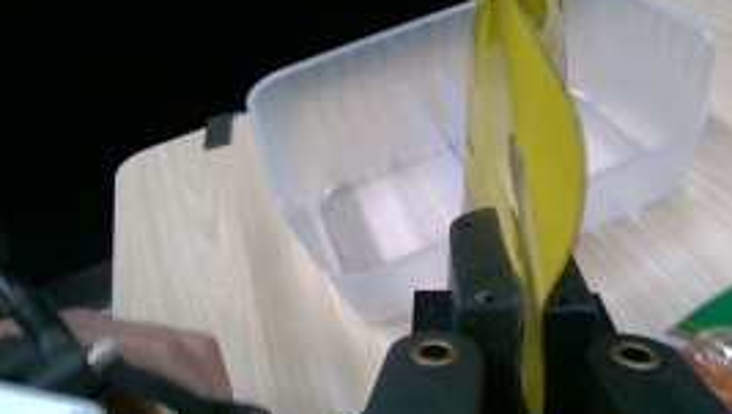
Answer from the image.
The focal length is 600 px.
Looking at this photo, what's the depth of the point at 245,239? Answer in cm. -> 40.9 cm
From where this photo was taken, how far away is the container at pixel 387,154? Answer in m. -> 0.415 m
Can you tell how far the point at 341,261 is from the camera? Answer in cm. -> 37.0 cm
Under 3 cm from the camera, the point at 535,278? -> No
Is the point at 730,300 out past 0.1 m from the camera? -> Yes
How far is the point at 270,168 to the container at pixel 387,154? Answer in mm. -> 128 mm
